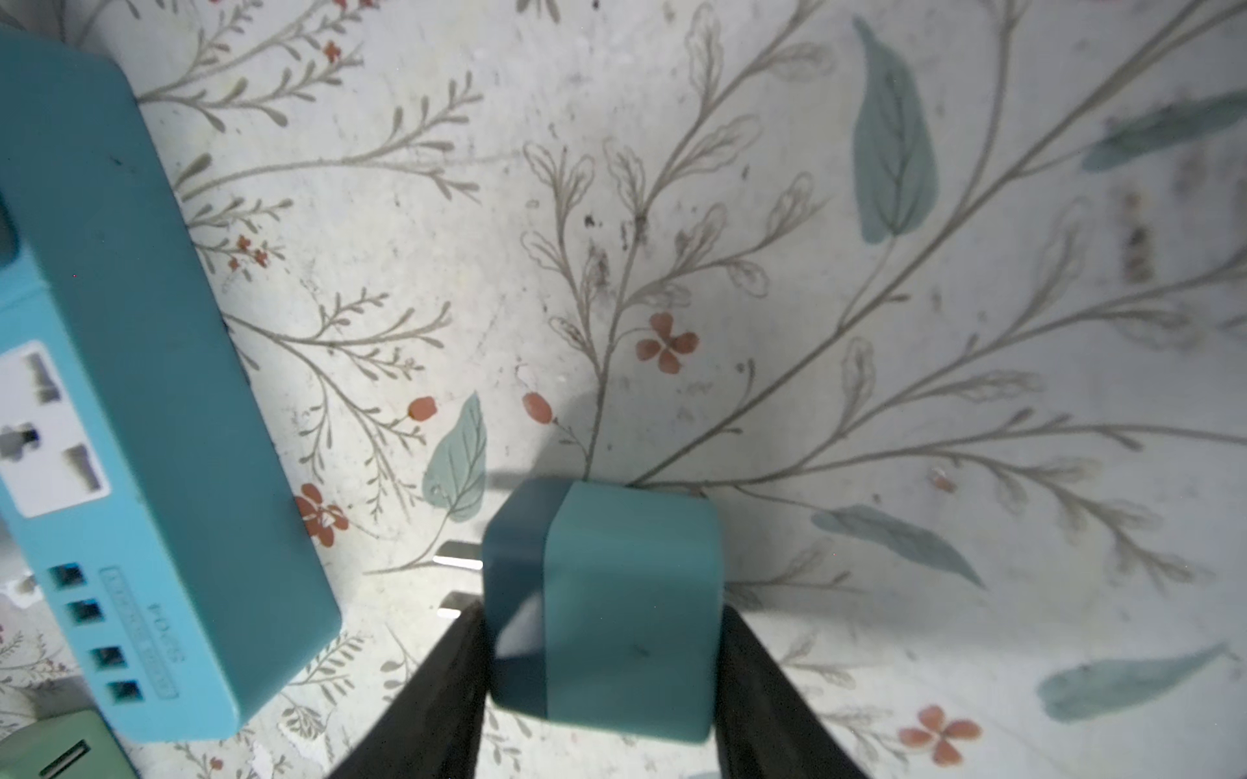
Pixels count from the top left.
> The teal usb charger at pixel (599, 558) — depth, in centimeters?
7.9 centimeters.
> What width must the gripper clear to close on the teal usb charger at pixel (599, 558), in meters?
Just about 0.044 meters.
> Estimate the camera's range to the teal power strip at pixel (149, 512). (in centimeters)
Maybe 9.5 centimeters.
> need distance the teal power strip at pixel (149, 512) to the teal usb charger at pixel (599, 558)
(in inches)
roughly 3.9 inches
